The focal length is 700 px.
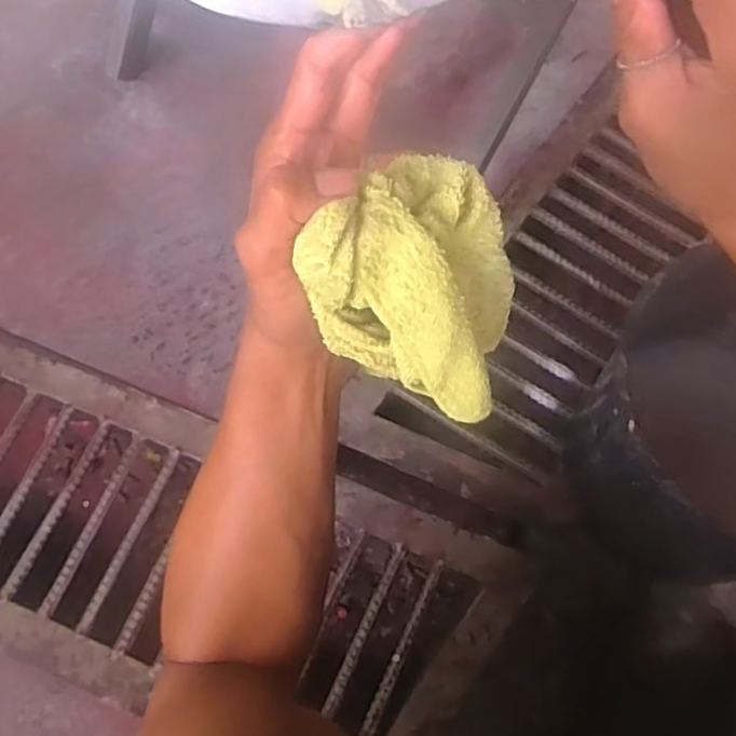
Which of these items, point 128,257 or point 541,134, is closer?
point 128,257

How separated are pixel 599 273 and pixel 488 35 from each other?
0.425 m

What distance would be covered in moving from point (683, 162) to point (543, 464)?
0.624 meters

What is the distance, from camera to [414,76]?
1.078m

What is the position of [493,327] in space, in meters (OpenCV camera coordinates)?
(0.056, -0.018, 0.314)

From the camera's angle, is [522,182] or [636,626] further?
[522,182]

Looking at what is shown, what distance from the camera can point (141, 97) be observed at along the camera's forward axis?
1.021 metres

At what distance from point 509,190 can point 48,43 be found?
0.725 m

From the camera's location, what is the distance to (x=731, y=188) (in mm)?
296

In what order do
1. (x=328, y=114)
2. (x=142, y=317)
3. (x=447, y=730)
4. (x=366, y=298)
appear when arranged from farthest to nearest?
1. (x=142, y=317)
2. (x=447, y=730)
3. (x=328, y=114)
4. (x=366, y=298)

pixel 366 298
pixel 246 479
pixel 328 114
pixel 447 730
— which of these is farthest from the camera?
pixel 447 730

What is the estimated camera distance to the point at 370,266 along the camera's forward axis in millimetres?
271

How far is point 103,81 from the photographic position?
1031 mm

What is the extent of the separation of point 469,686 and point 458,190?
0.680 meters

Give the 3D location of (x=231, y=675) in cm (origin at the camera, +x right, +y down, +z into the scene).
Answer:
(-7.3, 16.4, 37.3)

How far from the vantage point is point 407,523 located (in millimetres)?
839

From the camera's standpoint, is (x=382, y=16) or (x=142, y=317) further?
(x=142, y=317)

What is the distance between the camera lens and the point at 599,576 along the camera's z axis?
0.834m

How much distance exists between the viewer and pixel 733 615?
812mm

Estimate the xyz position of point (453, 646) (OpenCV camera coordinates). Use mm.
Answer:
(99, 322, 808)

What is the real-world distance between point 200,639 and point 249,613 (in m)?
0.030

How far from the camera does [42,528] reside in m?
0.841

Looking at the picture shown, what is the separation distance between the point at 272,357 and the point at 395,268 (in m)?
0.090
